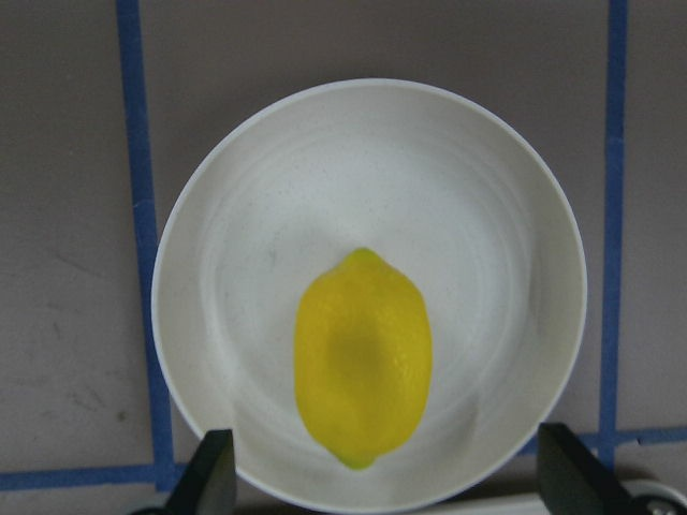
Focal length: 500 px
[request] Where in the image do you see a lemon, and how far from the camera (in m)?
[reply] x=363, y=361, 0.189 meters
[request] i need the depth for pixel x=408, y=153
I need it in m. Tell me briefly.
[reply] About 0.236 meters from the camera.
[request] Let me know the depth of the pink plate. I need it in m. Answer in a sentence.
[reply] There isn't a pink plate in this view.
